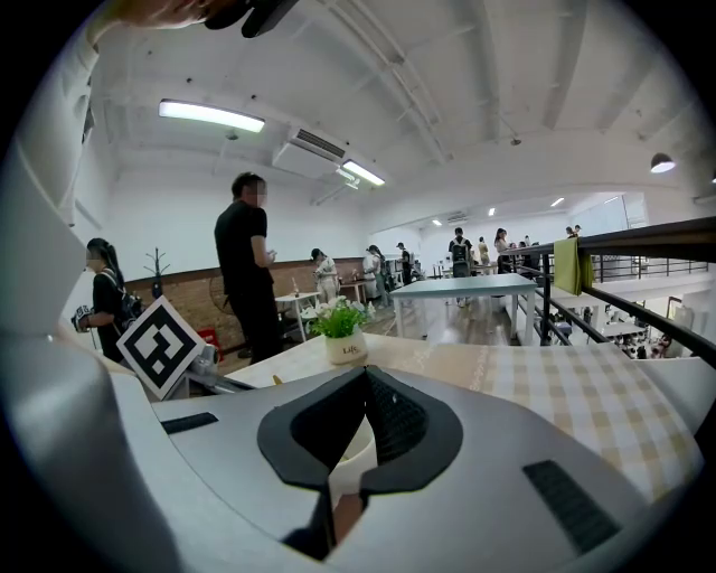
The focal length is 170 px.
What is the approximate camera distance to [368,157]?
2.54 m

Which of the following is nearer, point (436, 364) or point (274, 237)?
point (436, 364)

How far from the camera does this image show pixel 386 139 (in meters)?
2.15

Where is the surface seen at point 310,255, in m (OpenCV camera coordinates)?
(-0.969, -0.573, 3.062)

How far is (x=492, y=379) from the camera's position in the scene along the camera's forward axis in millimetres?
232

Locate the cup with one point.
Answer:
(352,449)

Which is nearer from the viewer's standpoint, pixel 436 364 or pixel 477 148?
pixel 436 364

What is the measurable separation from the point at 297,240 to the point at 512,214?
499.0cm

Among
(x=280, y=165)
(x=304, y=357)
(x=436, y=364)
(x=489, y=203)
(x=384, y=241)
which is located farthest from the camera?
(x=384, y=241)

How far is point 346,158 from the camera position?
7.032 ft

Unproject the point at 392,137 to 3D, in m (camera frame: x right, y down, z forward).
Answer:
(0.468, -2.324, 2.099)

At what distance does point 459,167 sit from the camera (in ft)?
8.45

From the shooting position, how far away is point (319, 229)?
126.71 inches

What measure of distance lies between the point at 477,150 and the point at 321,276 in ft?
11.93

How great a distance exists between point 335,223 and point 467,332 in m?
3.20

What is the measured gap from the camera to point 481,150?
2.21 meters

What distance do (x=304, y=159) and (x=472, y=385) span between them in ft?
8.11

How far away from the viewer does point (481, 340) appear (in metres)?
1.36
